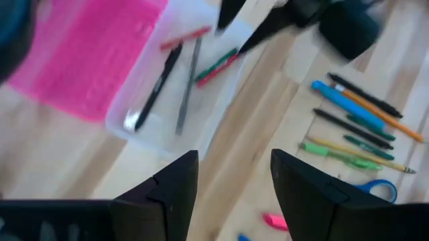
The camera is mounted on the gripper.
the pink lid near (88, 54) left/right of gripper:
Left.
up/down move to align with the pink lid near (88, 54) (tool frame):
Up: 42 millimeters.
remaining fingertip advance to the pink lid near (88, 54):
227 millimeters.
